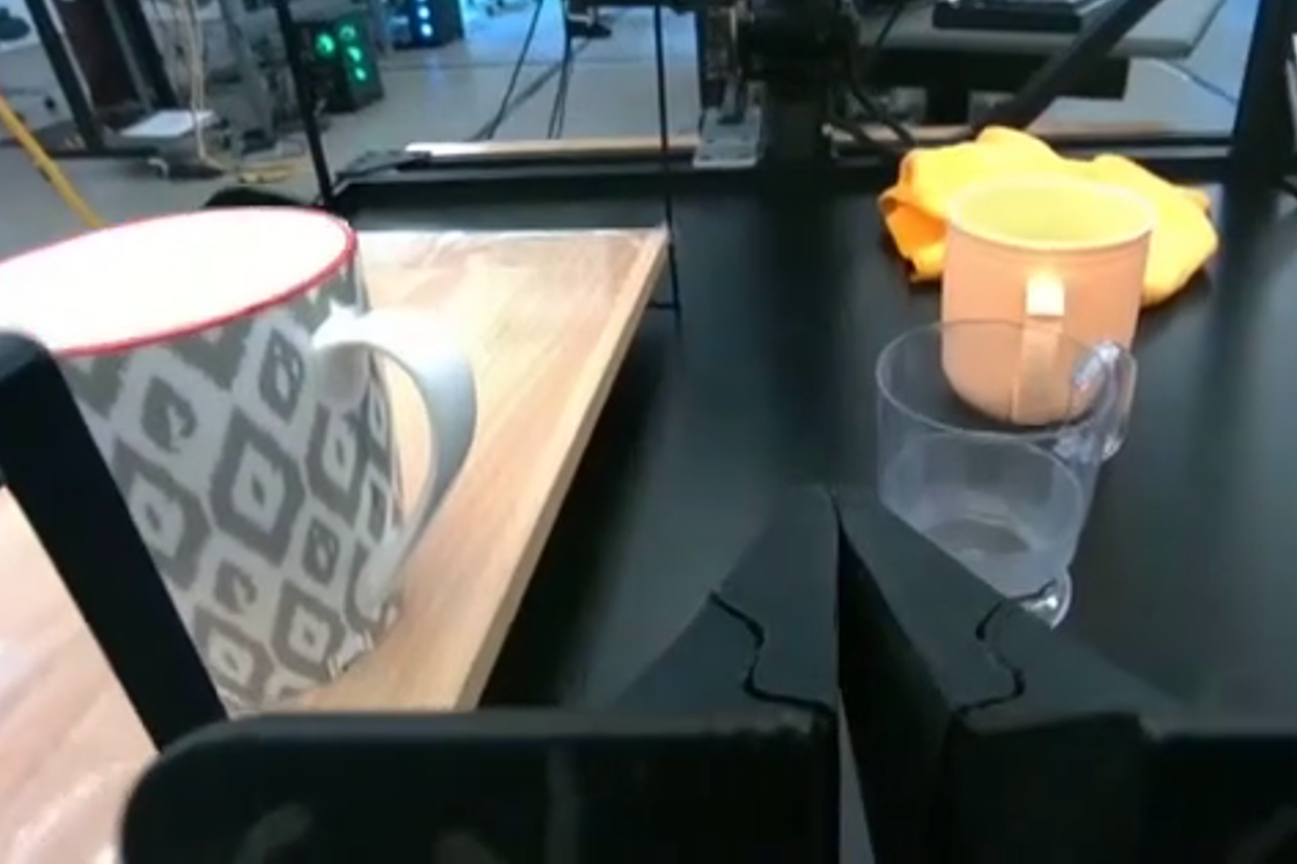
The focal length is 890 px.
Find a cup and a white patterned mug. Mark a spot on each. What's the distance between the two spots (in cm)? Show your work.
Cup: at (983, 478), depth: about 26.4 cm
White patterned mug: at (204, 319), depth: about 17.1 cm
Offset in the image plane: about 18.0 cm
Depth offset = 26.4 - 17.1 = 9.3 cm
Straight-line distance = sqrt(offset in the image plane^2 + depth offset^2) = sqrt(18.0^2 + 9.3^2) = 20.3 cm
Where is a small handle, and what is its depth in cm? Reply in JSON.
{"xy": [398, 333], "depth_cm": 19.3}
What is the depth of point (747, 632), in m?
0.073
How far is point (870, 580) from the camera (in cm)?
8.6
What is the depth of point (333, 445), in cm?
19.9
